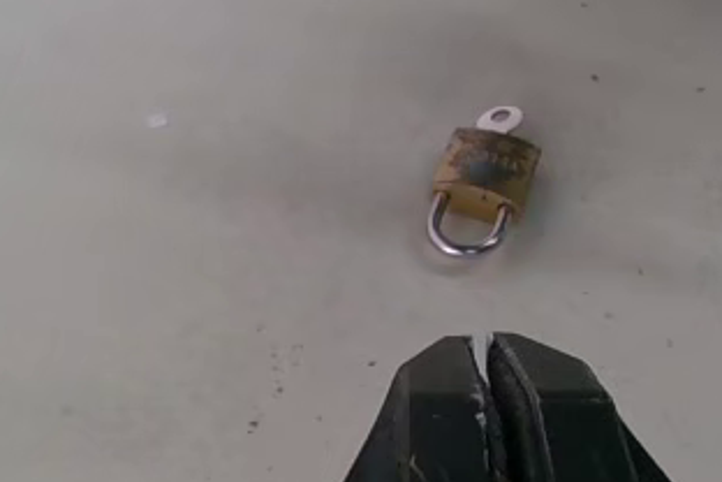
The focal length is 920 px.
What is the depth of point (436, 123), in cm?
24.5
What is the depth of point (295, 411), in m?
0.19
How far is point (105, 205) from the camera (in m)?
0.22
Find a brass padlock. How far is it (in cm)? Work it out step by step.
Pixel: (484, 174)
Edge pixels: (440, 167), (525, 196)
Span in the image = sqrt((525 - 440)^2 + (196 - 167)^2) = 90 px
Real span ≈ 2.2 cm
Distance = focal length * real span / span in the image = 920 * 2.2 / 90 = 22.5 cm
